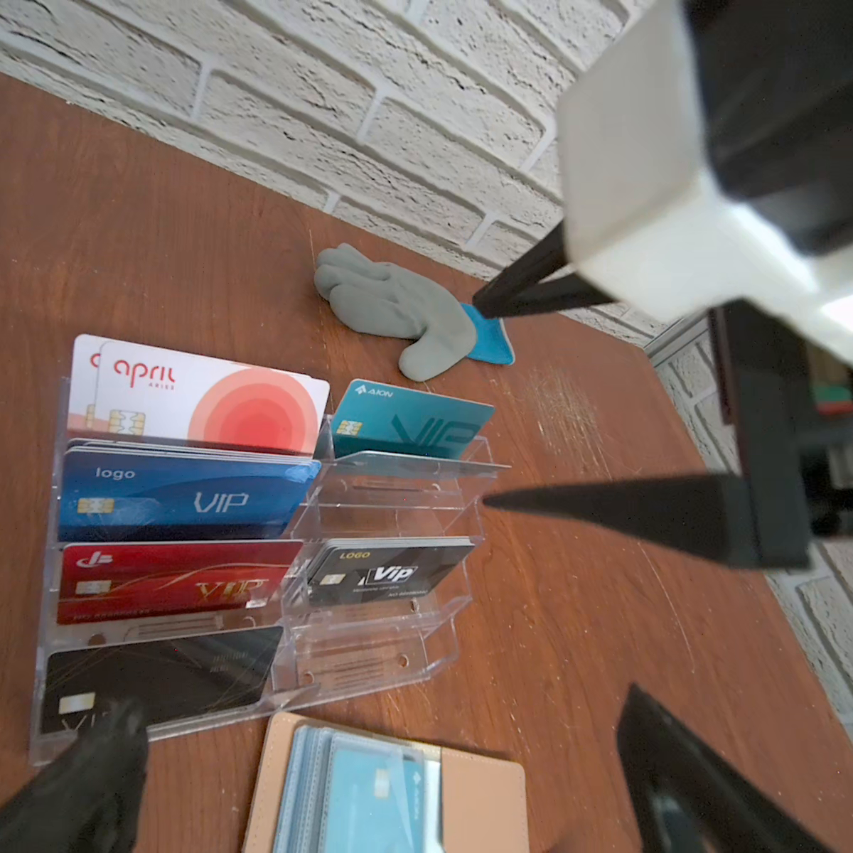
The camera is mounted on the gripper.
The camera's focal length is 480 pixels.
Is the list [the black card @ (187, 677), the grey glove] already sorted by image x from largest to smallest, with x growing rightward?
no

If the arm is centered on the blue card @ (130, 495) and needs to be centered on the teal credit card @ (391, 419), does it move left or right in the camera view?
right

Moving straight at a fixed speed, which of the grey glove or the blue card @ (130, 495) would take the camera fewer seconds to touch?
the blue card

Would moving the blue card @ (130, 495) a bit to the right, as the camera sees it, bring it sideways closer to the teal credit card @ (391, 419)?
yes

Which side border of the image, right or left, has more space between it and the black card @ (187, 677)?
right

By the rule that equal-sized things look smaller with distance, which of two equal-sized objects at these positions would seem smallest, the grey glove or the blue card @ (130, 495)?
the grey glove

